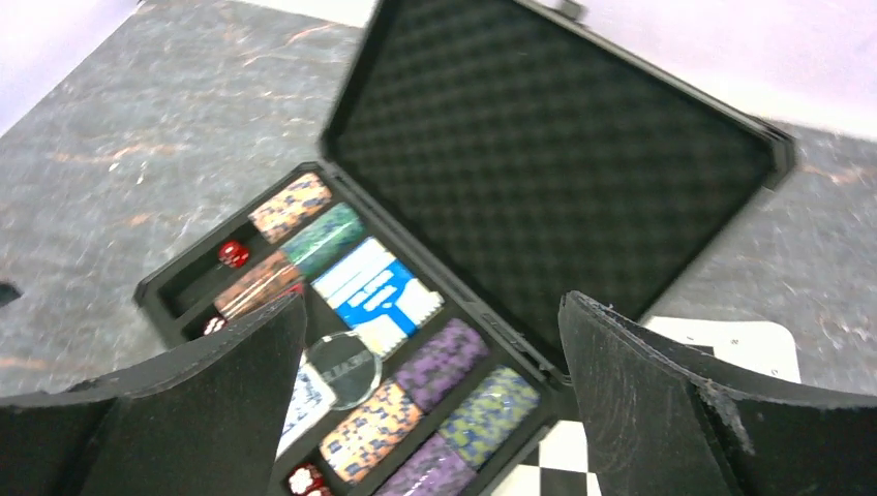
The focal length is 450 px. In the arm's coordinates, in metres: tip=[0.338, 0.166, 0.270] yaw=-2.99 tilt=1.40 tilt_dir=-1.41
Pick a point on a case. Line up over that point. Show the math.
Case: at (543, 171)
Spot straight below the gripper: (454, 405)
Error right in the image ≈ 0.074 m
Error up in the image ≈ 0.158 m
Image right, in the arm's axes = (cos(yaw), sin(yaw)) = (cos(-2.99), sin(-2.99)) = (-0.989, -0.151)
Image up, in the arm's axes = (-sin(yaw), cos(yaw)) = (0.151, -0.989)
Move = error right × image right + error up × image up = 0.074 × (-0.989, -0.151) + 0.158 × (0.151, -0.989) = (-0.049, -0.167) m
Target = tip + move = (0.338, 0.166) + (-0.049, -0.167) = (0.289, -0.001) m
Length of the move = √((-0.049)² + (-0.167)²) = 0.174 m
Lined up before moving (within 0.02 m)? 0.174 ≥ 0.02, so no
